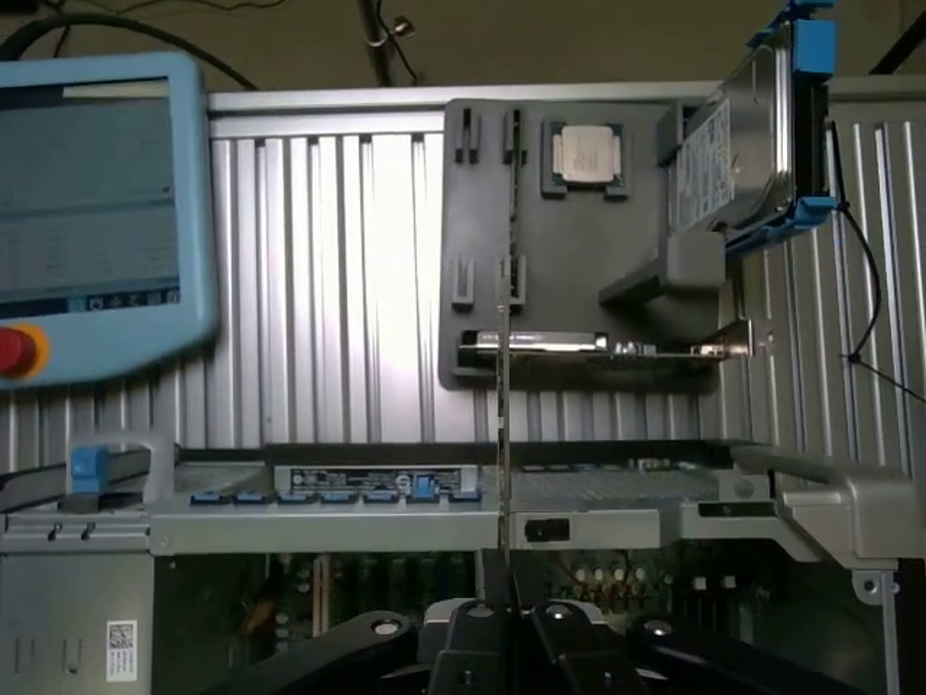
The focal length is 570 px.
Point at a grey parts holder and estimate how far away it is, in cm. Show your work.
Location: (583, 223)
Opposite edges: (577, 387), (581, 104)
Apparent size = √((581 - 577)² + (387 - 104)²) = 283 px
Real size ≈ 21.5 cm
Distance = focal length · real size / apparent size = 570 · 21.5 / 283 = 43.3 cm
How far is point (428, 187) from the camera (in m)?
0.433
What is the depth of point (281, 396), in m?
0.415
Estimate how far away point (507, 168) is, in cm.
42.5
